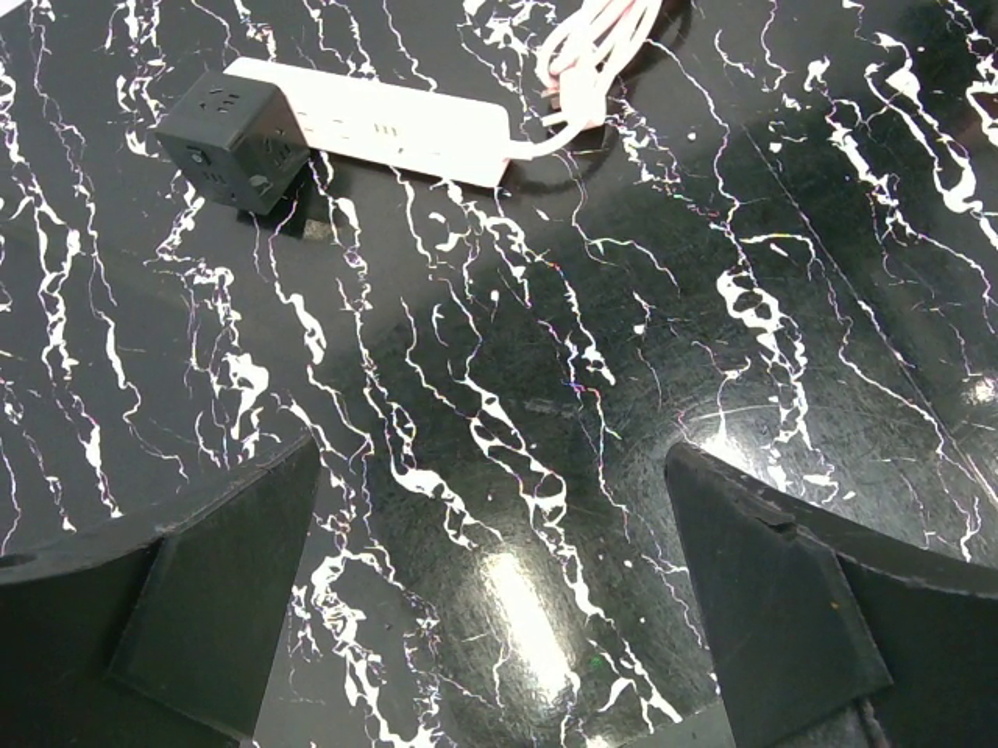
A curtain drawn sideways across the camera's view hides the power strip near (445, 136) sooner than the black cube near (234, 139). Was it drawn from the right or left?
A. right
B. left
A
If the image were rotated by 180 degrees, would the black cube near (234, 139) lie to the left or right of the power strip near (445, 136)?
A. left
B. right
B
